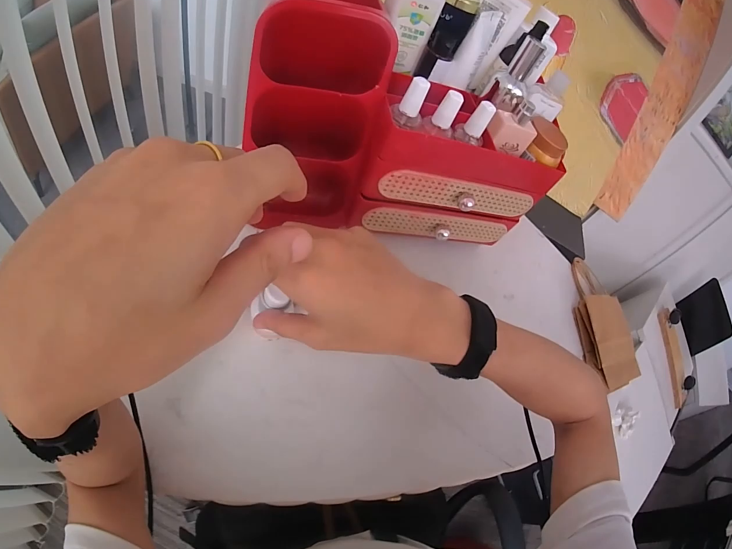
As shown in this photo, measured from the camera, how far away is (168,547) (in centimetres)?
65.7

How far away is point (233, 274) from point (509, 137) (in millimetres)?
310

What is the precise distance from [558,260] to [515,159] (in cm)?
29.4

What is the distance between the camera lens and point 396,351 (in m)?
0.231

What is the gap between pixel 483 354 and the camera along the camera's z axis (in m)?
0.246

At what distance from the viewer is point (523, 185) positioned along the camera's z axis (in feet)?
1.201

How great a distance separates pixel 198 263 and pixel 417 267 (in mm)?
369

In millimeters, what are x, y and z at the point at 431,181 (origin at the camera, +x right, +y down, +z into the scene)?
(67, -93, 350)

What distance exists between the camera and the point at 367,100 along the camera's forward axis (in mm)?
304

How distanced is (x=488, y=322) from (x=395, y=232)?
0.198 metres

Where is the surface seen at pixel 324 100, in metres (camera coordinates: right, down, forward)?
(-0.036, -0.159, 0.300)

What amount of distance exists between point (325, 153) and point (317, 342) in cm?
23.9

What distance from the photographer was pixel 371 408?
35.1 centimetres

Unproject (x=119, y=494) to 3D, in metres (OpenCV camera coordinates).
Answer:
(-0.178, 0.170, 0.183)

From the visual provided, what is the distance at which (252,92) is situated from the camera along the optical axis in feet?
0.923

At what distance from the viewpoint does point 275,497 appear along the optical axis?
0.299 metres

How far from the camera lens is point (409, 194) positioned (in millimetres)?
367
